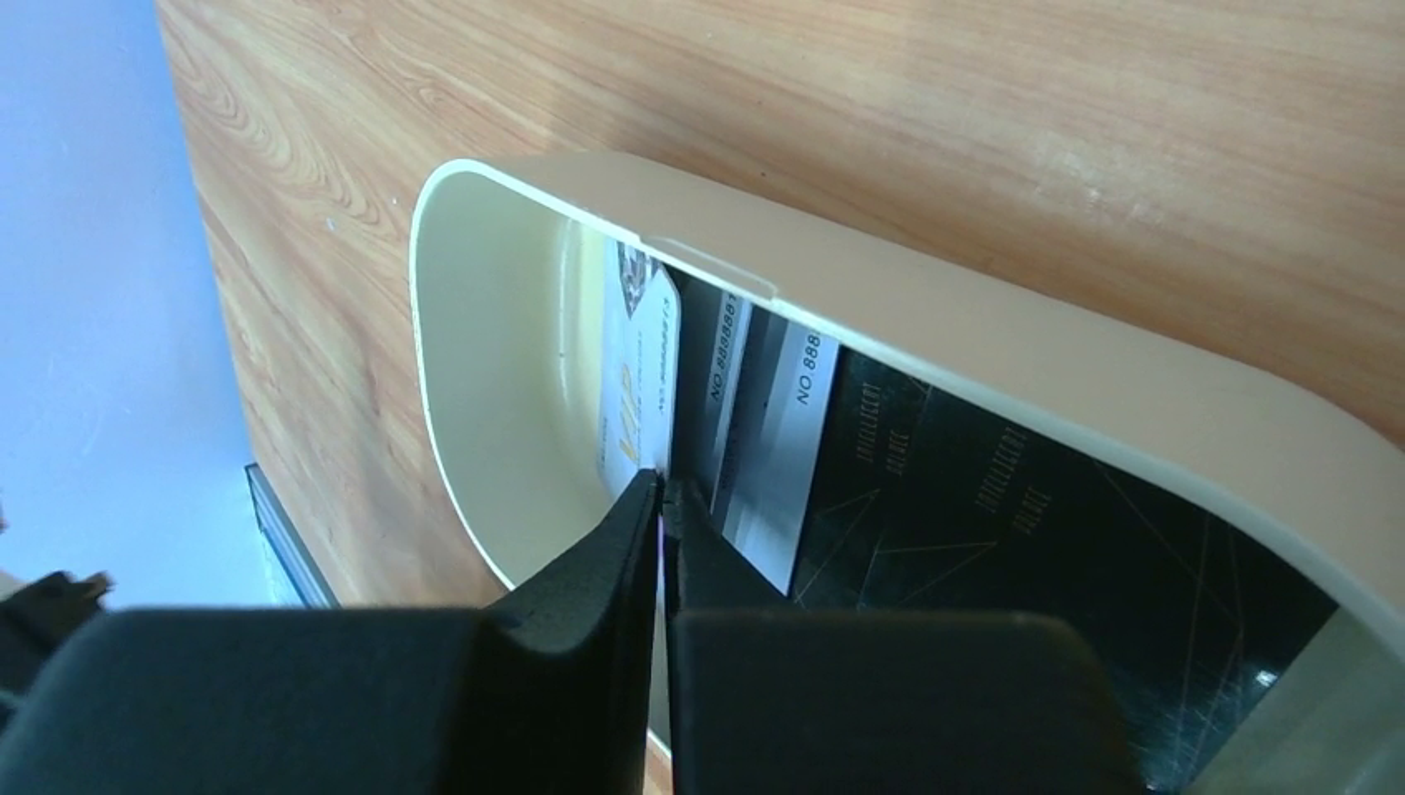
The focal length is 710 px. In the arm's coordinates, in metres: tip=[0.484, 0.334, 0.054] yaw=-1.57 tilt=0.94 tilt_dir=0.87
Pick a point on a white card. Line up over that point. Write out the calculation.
White card: pixel (638, 390)
Where the gripper would land: (745, 455)
Offset right in the picture: about -0.017 m
Offset up in the picture: about 0.016 m
Picture right, in the arm's axes = (cos(yaw), sin(yaw)) = (cos(-1.57), sin(-1.57)) = (0.001, -1.000)
Picture up, in the arm's axes = (-sin(yaw), cos(yaw)) = (1.000, 0.001)
Move = offset right * picture right + offset up * picture up = -0.017 * (0.001, -1.000) + 0.016 * (1.000, 0.001) = (0.016, 0.017) m
New position = tip + move = (0.484, 0.334) + (0.016, 0.017) = (0.500, 0.351) m
Length of the move = sqrt(0.016^2 + 0.017^2) = 0.023 m
Lined up before the move (within 0.02 m)? 0.023 >= 0.02, so no
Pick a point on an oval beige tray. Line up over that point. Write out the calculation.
Oval beige tray: pixel (1028, 340)
Where the gripper would land: (745, 455)
Offset right in the picture: about 0.070 m
Offset up in the picture: about 0.045 m
Picture right, in the arm's axes = (cos(yaw), sin(yaw)) = (cos(-1.57), sin(-1.57)) = (0.001, -1.000)
Picture up, in the arm's axes = (-sin(yaw), cos(yaw)) = (1.000, 0.001)
Move = offset right * picture right + offset up * picture up = 0.070 * (0.001, -1.000) + 0.045 * (1.000, 0.001) = (0.045, -0.070) m
New position = tip + move = (0.484, 0.334) + (0.045, -0.070) = (0.529, 0.264) m
Length of the move = sqrt(0.045^2 + (-0.070)^2) = 0.083 m
Lined up before the move (within 0.02 m)? 0.083 >= 0.02, so no
